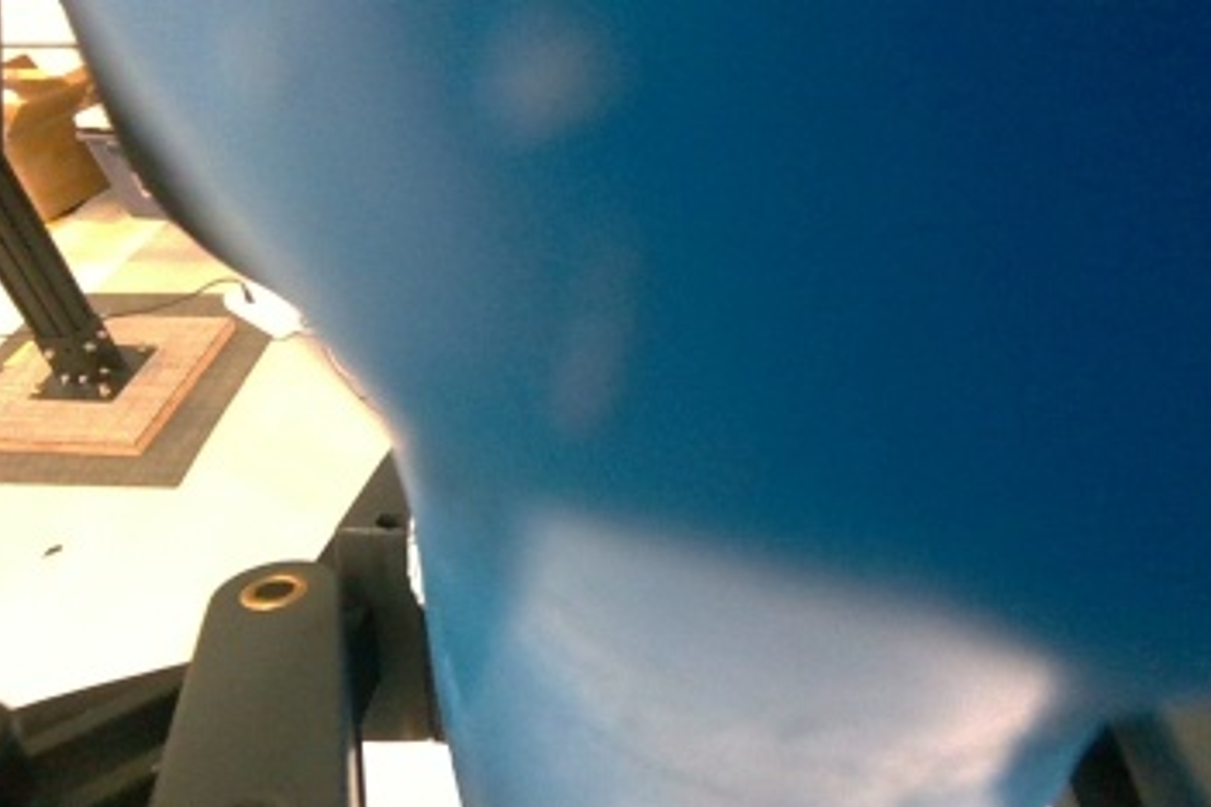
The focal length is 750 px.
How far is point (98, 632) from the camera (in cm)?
109.2
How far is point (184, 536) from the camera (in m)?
1.219
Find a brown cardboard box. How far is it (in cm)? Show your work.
Position in the image: (56, 167)
Edge pixels: (39, 69), (63, 212)
Apparent size = sqrt((63 - 39)^2 + (212 - 69)^2) = 145 px
Actual size: about 41.0 cm
Distance = focal length * actual size / apparent size = 750 * 41.0 / 145 = 212.1 cm
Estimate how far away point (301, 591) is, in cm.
7.9
